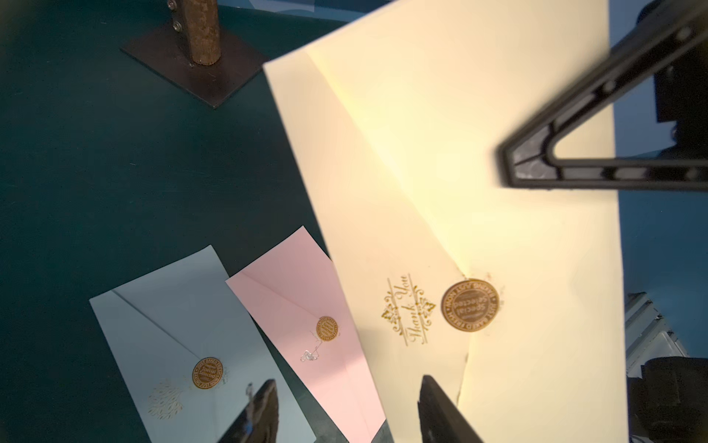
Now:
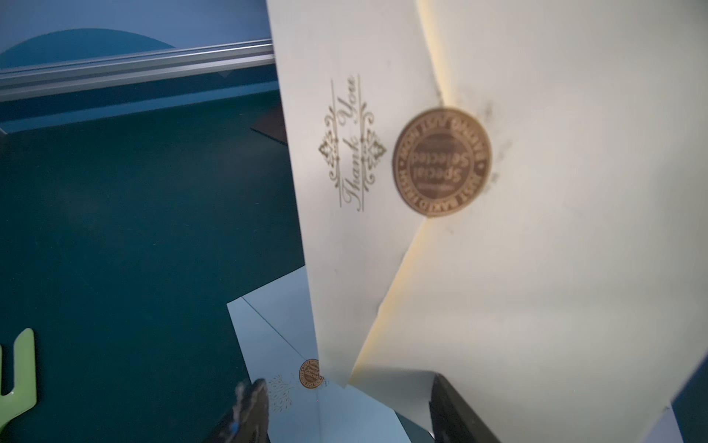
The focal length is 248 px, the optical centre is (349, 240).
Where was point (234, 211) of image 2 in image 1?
[97, 173]
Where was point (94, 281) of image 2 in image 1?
out of view
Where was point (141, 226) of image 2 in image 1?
out of view
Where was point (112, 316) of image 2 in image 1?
out of view
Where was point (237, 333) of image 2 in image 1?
[106, 335]
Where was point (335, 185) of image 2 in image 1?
moved
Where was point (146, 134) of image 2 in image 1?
out of view
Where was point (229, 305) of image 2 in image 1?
[93, 300]
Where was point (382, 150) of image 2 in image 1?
moved
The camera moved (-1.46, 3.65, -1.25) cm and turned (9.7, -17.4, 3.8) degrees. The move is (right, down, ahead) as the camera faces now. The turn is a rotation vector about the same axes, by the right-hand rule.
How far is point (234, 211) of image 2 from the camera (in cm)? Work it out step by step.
In image 1: (97, 173)
Lens distortion: small
Without the rotation = (97, 173) rotated by (-9.7, 17.4, -3.8) degrees = (219, 237)
Disparity in y = 237 - 211 = 26 px
Pixels from centre = 237 - 240 = -3 px
Depth = (focal length × move down - pixels from centre × move ahead) / disparity = (248 × 3.65 - (-3) × (-1.25)) / 26 = (905.2 - 3.75) / 26 = 901.45 / 26 = 34.7 cm
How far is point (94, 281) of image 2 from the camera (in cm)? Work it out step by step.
In image 1: out of view, so can't triangulate
Depth by eye ≈ 29.3 cm
